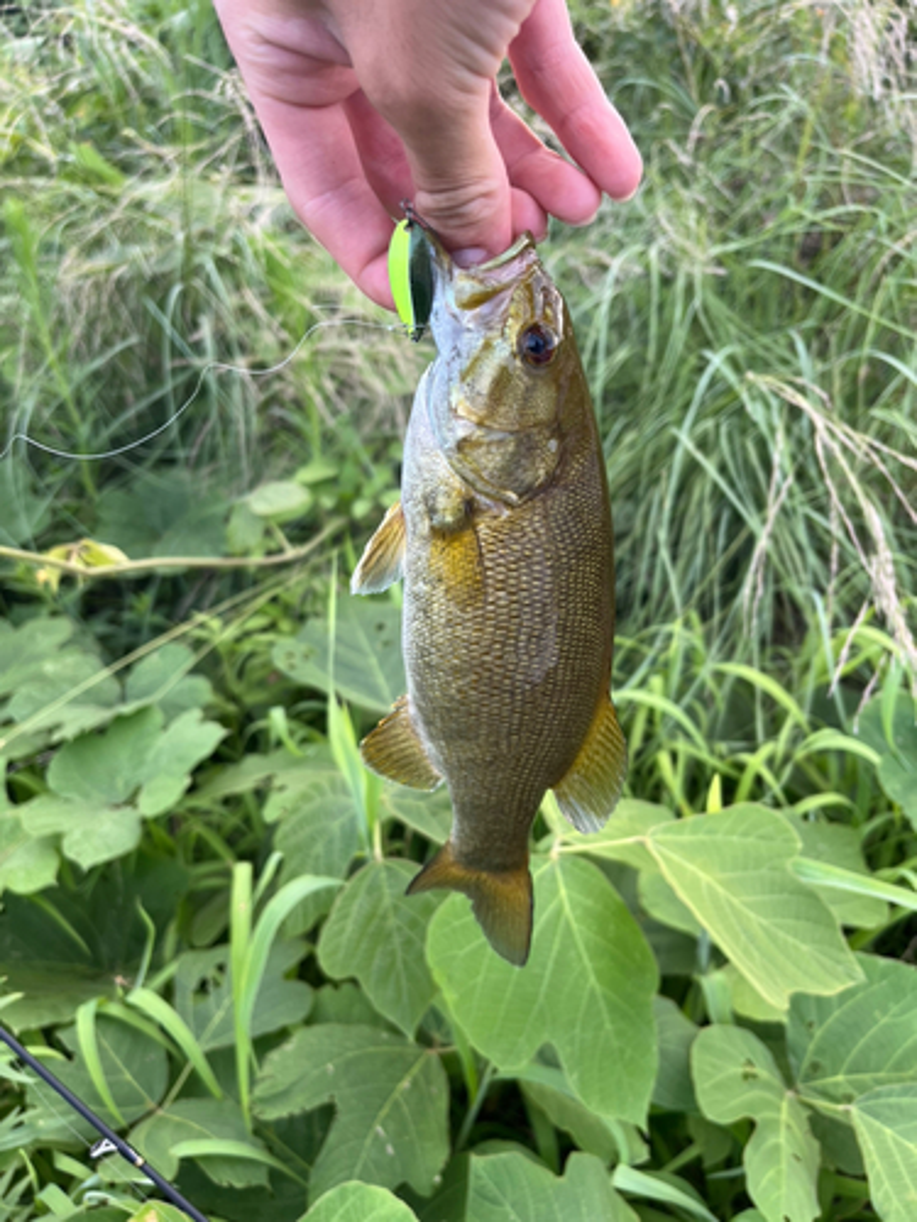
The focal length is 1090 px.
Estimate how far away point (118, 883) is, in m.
0.467
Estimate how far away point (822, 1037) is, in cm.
40.0
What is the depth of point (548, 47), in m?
0.401
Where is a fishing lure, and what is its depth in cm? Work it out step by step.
Position in the image: (412, 272)
Endpoints: (407, 201), (416, 340)
Apparent size = √((416 - 407)² + (340 - 201)²) = 139 px
True size ≈ 4.2 cm
Depth = focal length × true size / apparent size = 1090 × 4.2 / 139 = 32.9 cm
